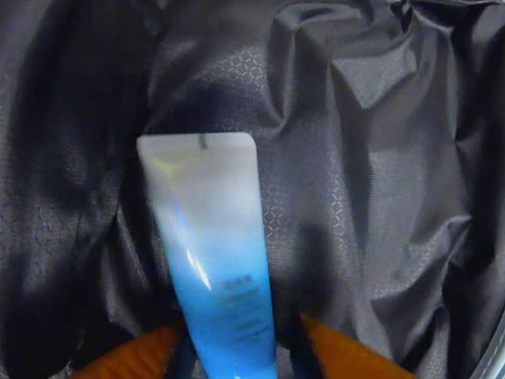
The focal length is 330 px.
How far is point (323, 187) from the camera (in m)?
0.15
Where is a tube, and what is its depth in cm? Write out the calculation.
Pixel: (214, 255)
Edges: (169, 274), (267, 264)
Apparent size = sqrt((267 - 169)**2 + (274 - 264)**2) = 99 px
Real size ~ 3.3 cm
Distance = focal length * real size / apparent size = 330 * 3.3 / 99 = 11.0 cm
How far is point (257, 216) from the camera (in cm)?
10.6
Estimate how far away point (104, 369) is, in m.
0.09
